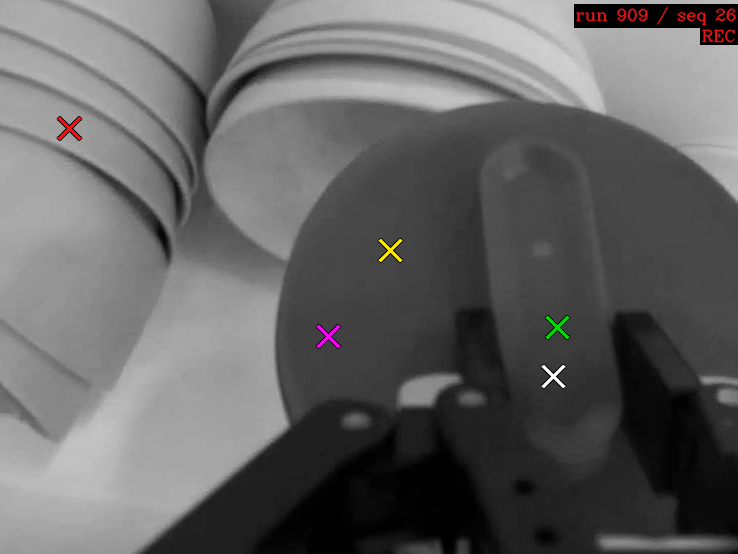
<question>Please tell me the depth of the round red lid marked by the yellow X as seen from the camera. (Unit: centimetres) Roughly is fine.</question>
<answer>17 cm</answer>
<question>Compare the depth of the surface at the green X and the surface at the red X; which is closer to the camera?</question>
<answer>The surface at the green X</answer>
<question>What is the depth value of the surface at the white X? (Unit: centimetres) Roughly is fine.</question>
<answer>15 cm</answer>
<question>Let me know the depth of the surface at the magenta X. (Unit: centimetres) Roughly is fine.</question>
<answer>17 cm</answer>
